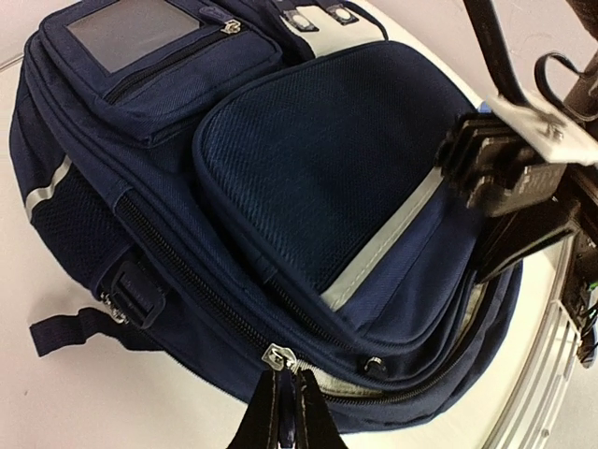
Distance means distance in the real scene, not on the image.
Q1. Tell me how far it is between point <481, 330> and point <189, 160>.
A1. Around 19.5 centimeters.

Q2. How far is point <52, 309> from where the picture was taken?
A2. I'd say 19.5 centimeters.

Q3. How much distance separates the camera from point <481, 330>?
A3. It's about 16.7 centimeters away.

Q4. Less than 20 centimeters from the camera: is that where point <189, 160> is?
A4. yes

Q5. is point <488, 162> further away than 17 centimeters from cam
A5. no

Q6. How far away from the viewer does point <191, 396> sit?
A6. It's roughly 20.1 centimeters from the lens.

